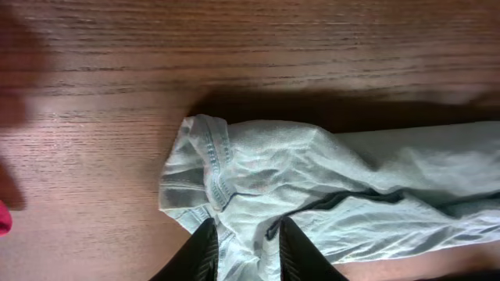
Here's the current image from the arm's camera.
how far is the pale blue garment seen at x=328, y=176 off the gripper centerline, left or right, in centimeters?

right 4.7cm

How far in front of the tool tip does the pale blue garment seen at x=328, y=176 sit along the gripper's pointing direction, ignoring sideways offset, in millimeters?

56mm

